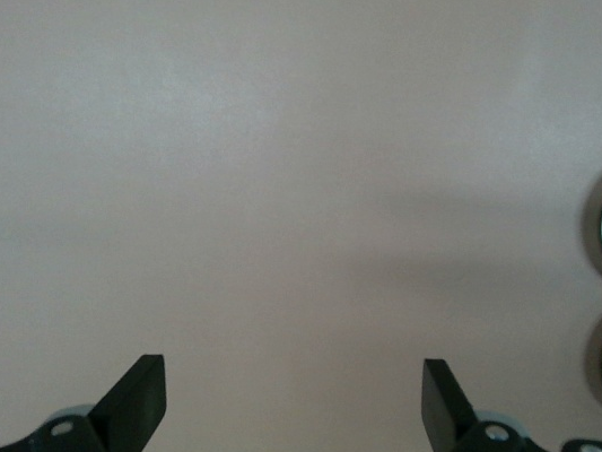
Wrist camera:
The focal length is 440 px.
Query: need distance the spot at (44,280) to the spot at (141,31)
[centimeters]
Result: 35.8 centimeters.
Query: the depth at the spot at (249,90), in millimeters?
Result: 558 millimeters.
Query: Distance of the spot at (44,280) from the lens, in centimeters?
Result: 61.3 centimeters.
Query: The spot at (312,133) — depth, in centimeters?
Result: 56.5 centimeters.
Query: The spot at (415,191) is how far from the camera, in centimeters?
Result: 57.3 centimeters.
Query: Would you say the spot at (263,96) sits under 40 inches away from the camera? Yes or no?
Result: Yes.
